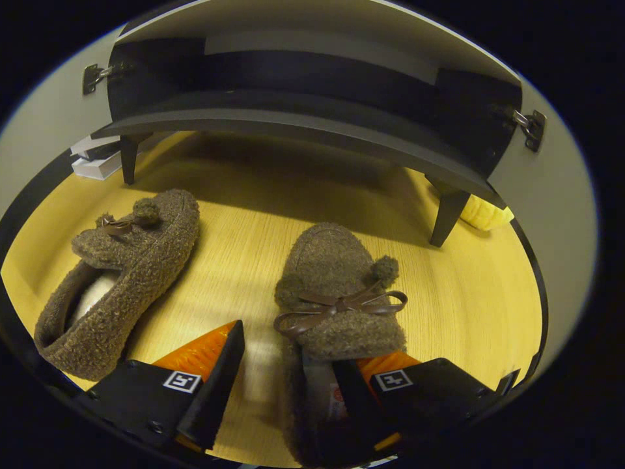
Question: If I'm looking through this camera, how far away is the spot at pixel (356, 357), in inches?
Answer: 3.6 in.

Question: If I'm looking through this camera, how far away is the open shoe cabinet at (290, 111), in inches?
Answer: 6.9 in.

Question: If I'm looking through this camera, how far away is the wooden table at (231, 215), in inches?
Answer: 8.9 in.

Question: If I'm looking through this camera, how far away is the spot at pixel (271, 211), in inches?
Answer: 9.6 in.

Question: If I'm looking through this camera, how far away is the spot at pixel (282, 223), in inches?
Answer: 9.2 in.

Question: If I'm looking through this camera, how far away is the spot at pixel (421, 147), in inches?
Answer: 6.9 in.

